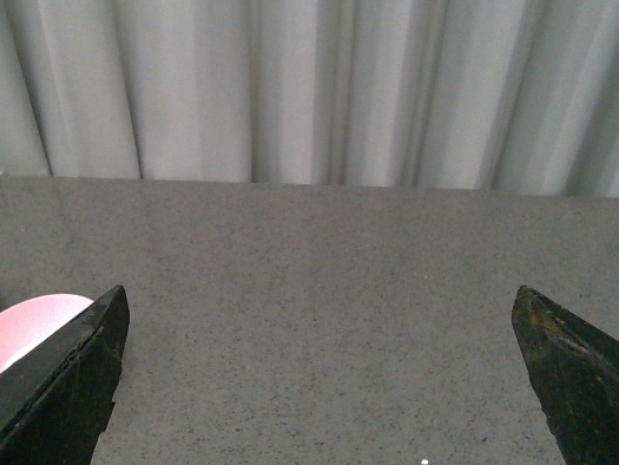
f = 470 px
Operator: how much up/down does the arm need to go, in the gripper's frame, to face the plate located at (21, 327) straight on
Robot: down: 25.4 cm
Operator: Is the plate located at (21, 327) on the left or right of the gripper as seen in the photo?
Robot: left
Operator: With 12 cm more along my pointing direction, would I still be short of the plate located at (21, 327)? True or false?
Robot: true
